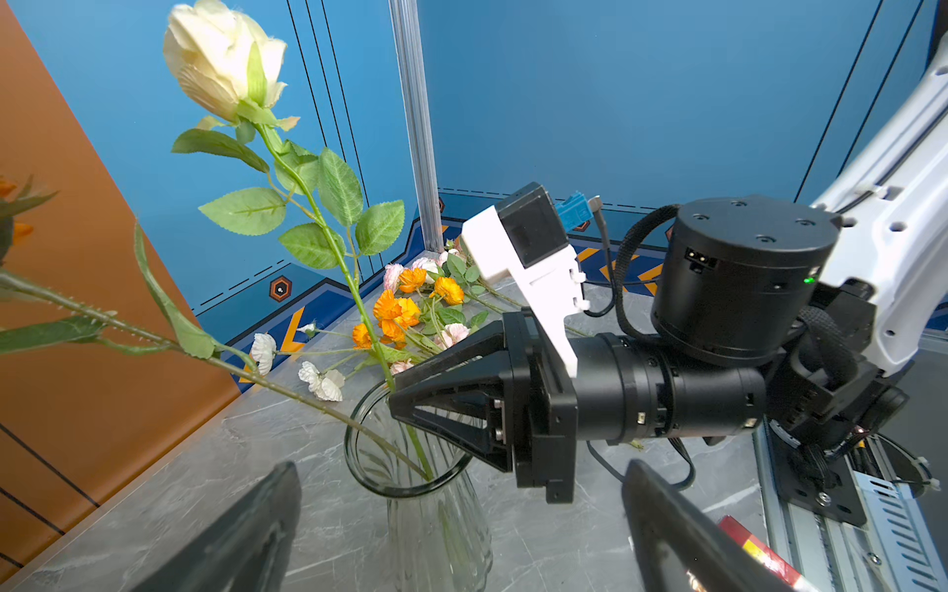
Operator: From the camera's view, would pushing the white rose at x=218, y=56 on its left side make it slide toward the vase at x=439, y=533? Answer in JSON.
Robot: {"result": "yes"}
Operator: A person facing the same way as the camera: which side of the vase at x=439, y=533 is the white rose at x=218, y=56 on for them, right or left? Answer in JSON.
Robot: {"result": "left"}
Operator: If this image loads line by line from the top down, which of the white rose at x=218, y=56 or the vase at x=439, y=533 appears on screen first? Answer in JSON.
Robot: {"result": "the white rose"}
